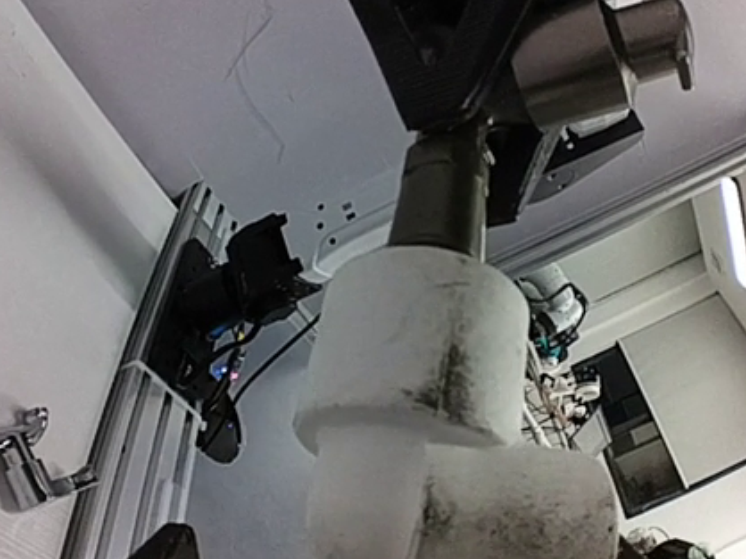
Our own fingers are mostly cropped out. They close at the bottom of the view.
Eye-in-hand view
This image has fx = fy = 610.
Relative to my fingertips, how far to the side is the white elbow fitting seen at <445, 449>? Tell me briefly. Should be 7 mm to the right.
you're the gripper. is the small chrome faucet seen at <15, 459> less than 200 mm from your fingertips? nope
wrist cam: the white elbow fitting seen at <445, 449> above or below the jaws' center line, how far
Answer in a sentence. Shift 26 mm up to line up.
